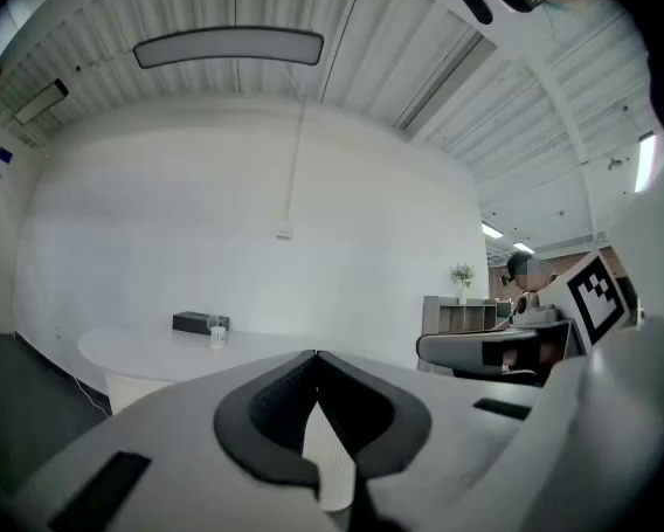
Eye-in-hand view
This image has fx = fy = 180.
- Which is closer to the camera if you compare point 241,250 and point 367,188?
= point 241,250
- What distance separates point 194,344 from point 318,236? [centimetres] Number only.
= 83.1
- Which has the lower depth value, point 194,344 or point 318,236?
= point 194,344
